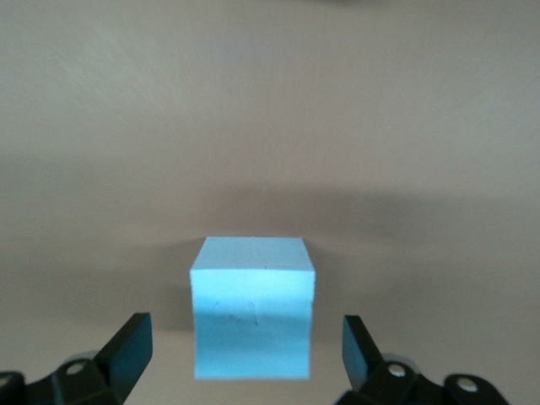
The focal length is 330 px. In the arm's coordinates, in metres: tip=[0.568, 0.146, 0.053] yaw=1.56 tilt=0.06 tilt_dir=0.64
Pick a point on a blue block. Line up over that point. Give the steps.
Blue block: at (252, 317)
Spot straight below the gripper: (250, 322)
Offset right in the image ~ 0.001 m
Offset up in the image ~ 0.003 m
Image right, in the arm's axes = (cos(yaw), sin(yaw)) = (cos(1.56), sin(1.56)) = (0.011, 1.000)
Image up, in the arm's axes = (-sin(yaw), cos(yaw)) = (-1.000, 0.011)
Move = offset right * image right + offset up * image up = 0.001 * (0.011, 1.000) + 0.003 * (-1.000, 0.011) = (-0.003, 0.001) m
Target = tip + move = (0.568, 0.146) + (-0.003, 0.001) = (0.565, 0.147) m
Distance to move = sqrt((-0.003)**2 + 0.001**2) = 0.003 m
Lined up already (within 0.02 m)? 0.003 < 0.02, so yes
